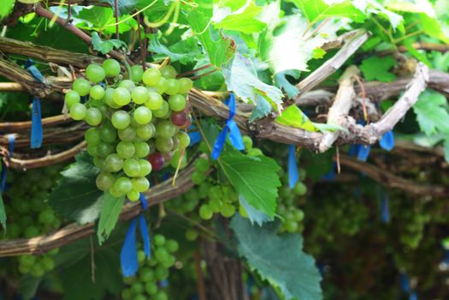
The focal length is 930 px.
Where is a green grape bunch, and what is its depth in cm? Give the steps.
Location: (132, 123)
Edges: (115, 60), (137, 199)
Apparent size = sqrt((137 - 115)**2 + (199 - 60)**2) = 141 px
Actual size ~ 13.9 cm
Depth = focal length * actual size / apparent size = 930 * 13.9 / 141 = 91.7 cm
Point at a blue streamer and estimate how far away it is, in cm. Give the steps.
Location: (131, 243)
Edges: (127, 276), (143, 194)
Apparent size = sqrt((143 - 127)**2 + (276 - 194)**2) = 84 px
Actual size ~ 10.6 cm
Depth = focal length * actual size / apparent size = 930 * 10.6 / 84 = 117.4 cm
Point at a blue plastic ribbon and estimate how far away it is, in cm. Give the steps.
Location: (35, 108)
Edges: (31, 59), (37, 147)
Apparent size = sqrt((37 - 31)**2 + (147 - 59)**2) = 88 px
Actual size ~ 9.7 cm
Depth = focal length * actual size / apparent size = 930 * 9.7 / 88 = 102.5 cm
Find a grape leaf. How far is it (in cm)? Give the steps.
Location: (78, 191)
Edges: (74, 219), (83, 152)
Apparent size = sqrt((83 - 74)**2 + (219 - 152)**2) = 68 px
Actual size ~ 8.4 cm
Depth = focal length * actual size / apparent size = 930 * 8.4 / 68 = 114.9 cm
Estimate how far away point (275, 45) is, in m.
1.051
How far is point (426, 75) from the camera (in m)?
1.250
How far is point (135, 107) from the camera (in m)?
0.913
